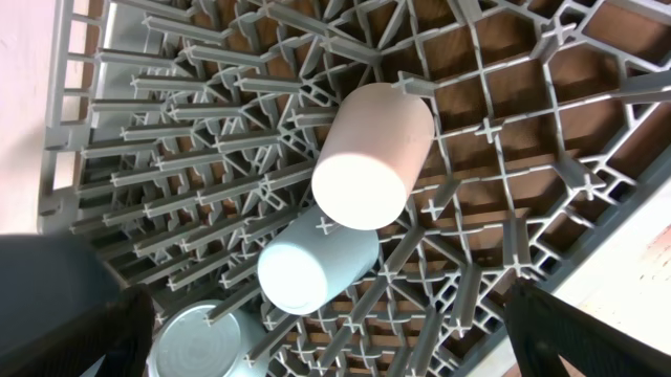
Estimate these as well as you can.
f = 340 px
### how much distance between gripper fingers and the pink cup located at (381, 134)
Looks like 125 mm.

